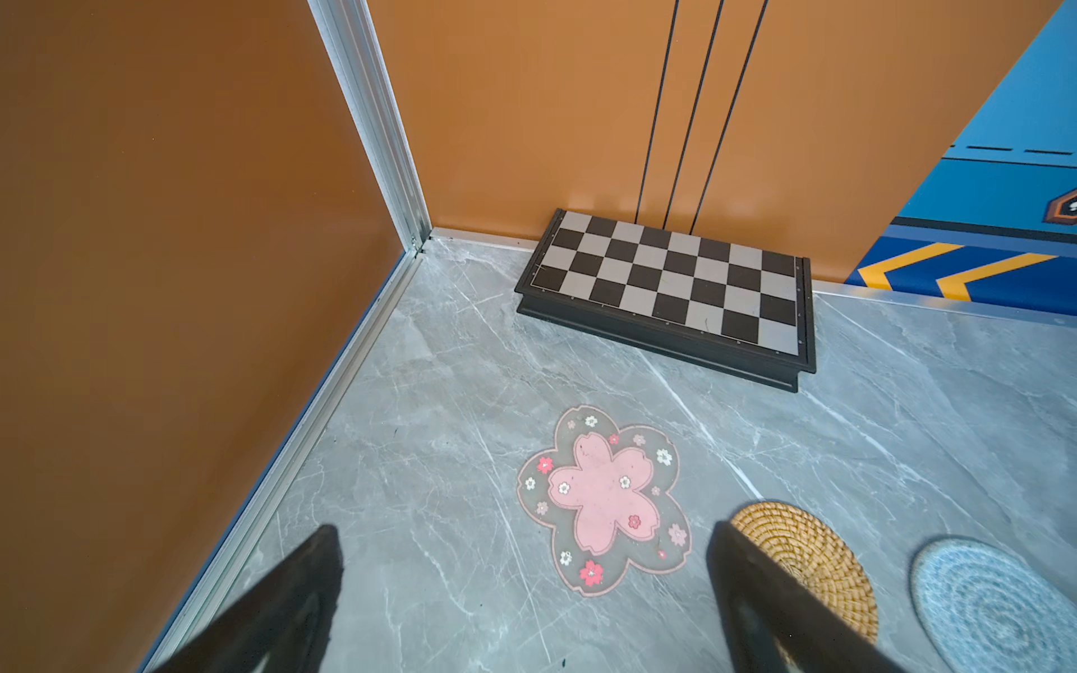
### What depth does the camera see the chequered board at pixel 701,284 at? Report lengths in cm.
43.6 cm

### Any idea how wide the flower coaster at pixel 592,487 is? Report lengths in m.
0.140 m

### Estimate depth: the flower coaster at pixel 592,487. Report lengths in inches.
13.7 in

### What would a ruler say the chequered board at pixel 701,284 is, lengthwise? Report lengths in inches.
11.3 in

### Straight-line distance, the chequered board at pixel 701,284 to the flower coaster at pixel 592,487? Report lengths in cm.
24.9 cm

